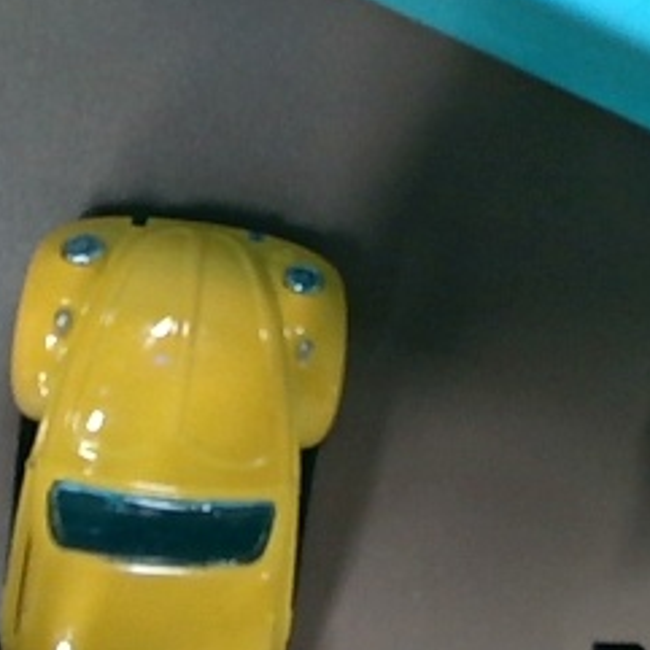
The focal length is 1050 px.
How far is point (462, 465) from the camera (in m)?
0.179
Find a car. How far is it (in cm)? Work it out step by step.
Location: (165, 543)
Edges: (13, 548), (296, 562)
Size in the image = √((296 - 13)² + (562 - 548)²) = 283 px
Actual size ≈ 3.9 cm
Distance = focal length × actual size / size in the image = 1050 × 3.9 / 283 = 14.5 cm
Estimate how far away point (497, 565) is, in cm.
18.3
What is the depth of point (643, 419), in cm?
18.2
